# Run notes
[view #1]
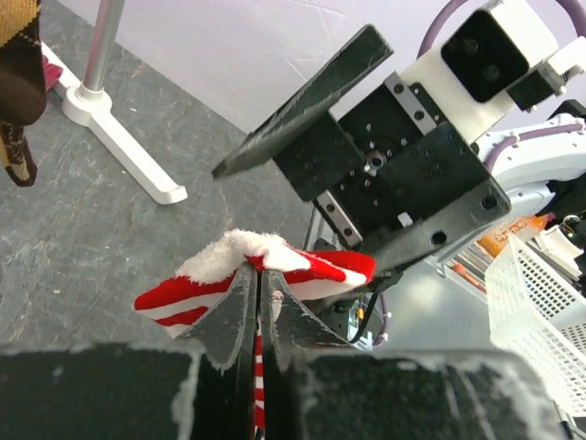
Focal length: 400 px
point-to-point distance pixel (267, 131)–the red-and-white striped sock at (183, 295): 0.098 m
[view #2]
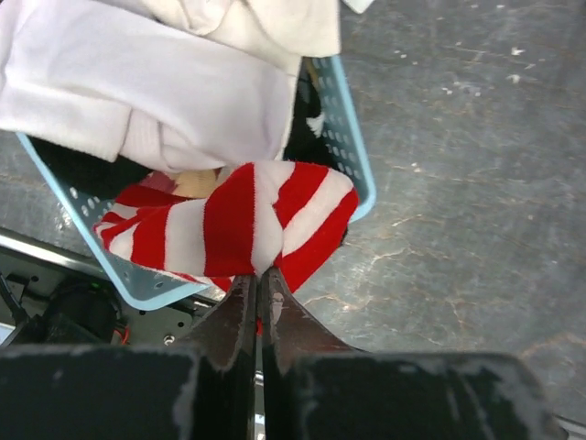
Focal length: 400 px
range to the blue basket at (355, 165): 0.311 m
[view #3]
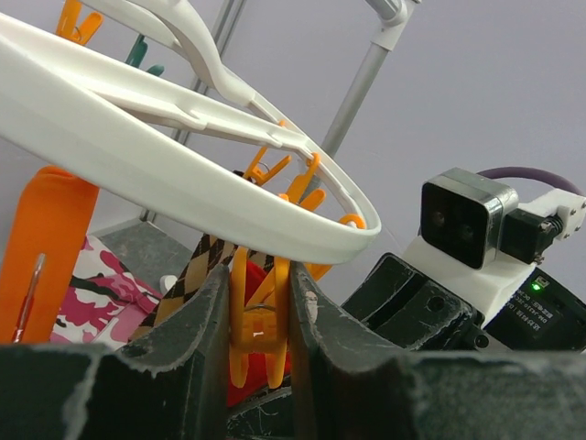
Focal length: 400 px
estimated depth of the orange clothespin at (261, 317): 0.124 m
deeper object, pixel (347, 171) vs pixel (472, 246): pixel (347, 171)
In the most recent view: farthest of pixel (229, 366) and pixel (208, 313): pixel (229, 366)
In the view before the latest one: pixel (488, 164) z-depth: 0.430 m
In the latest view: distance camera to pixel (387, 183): 0.760 m
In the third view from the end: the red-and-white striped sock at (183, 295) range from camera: 0.155 m
